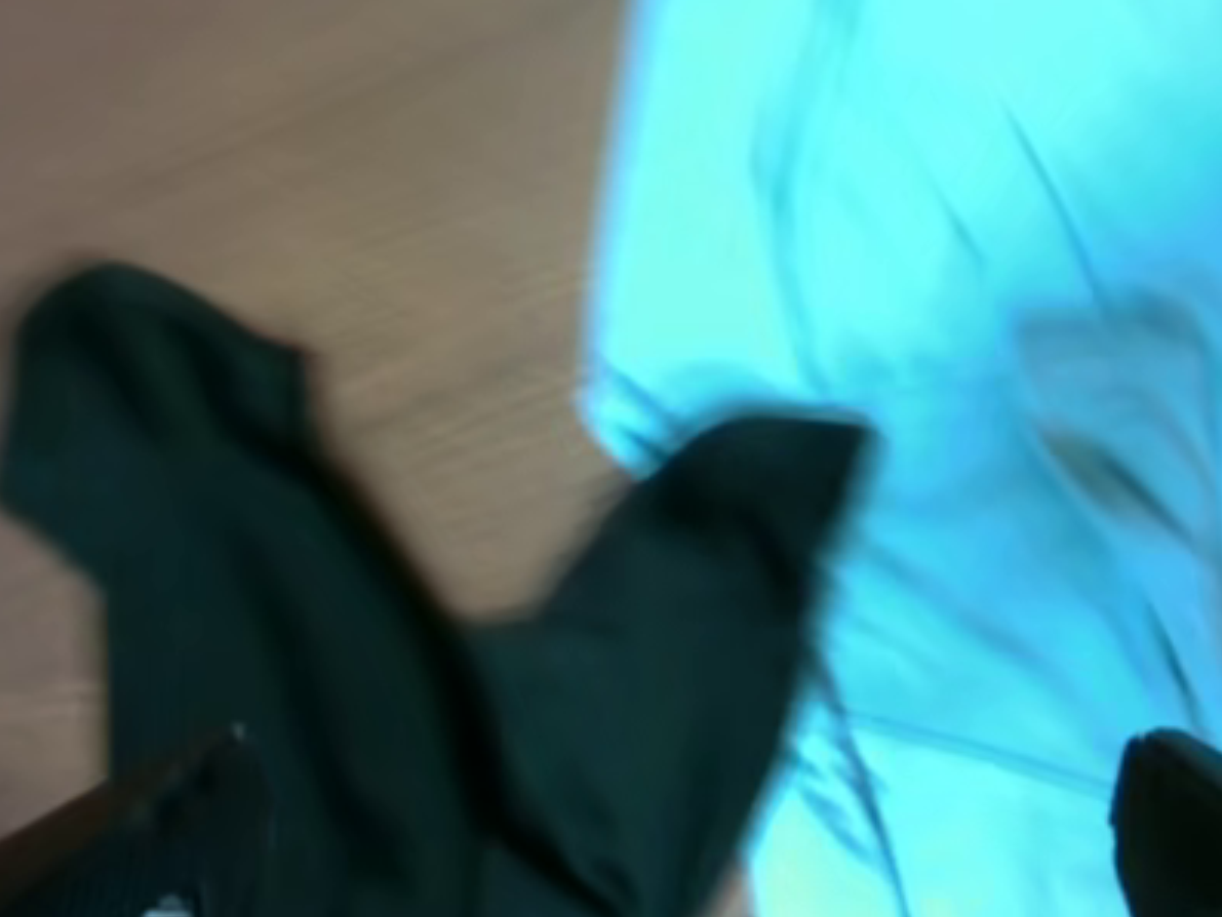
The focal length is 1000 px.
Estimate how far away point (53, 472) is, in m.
0.379
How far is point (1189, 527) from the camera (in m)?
0.296
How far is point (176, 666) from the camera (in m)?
0.376
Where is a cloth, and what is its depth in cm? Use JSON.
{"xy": [989, 93], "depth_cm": 29.4}
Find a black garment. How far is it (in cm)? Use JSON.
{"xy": [518, 767], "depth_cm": 36.5}
